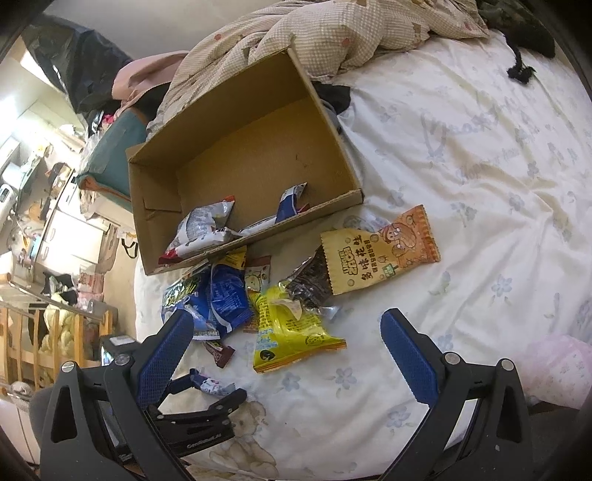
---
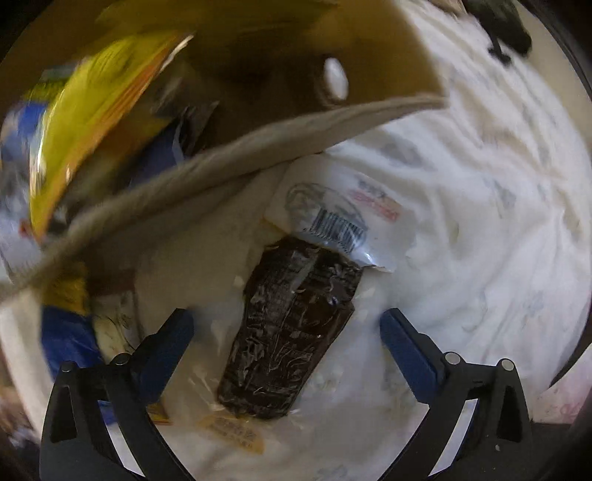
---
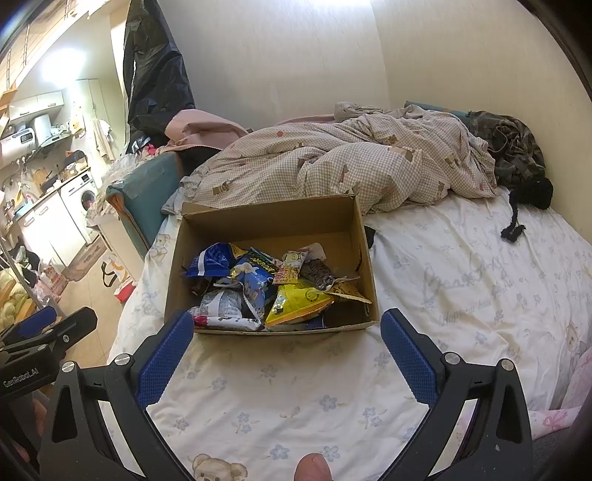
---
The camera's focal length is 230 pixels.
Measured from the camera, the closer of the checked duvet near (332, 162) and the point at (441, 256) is the point at (441, 256).
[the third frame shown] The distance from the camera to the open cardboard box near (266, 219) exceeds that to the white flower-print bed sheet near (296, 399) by 0.12 m.
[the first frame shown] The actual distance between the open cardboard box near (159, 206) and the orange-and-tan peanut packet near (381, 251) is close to 0.32 m.
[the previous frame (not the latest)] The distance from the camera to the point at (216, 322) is 0.11 m.
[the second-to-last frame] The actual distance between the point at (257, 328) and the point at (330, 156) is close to 0.10 m.
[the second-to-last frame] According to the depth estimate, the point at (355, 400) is 0.10 m from the camera.
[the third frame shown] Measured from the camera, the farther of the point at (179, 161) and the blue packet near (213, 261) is the point at (179, 161).
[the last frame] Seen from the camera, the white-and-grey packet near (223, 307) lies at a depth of 0.30 m.
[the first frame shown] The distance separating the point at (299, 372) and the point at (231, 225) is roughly 0.22 m.
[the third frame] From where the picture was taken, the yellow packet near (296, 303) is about 0.28 m away.
